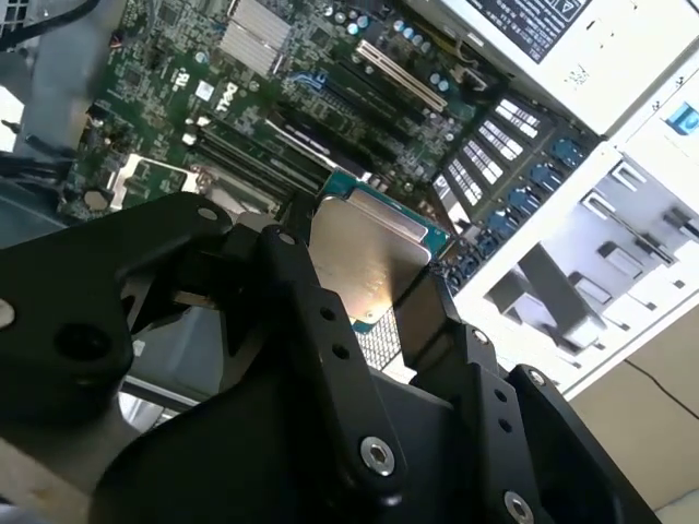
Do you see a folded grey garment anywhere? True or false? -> false
Point to the cpu. If something is missing from the image, reply 'None'. -> x=365, y=255
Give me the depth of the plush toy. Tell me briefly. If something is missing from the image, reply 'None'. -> None
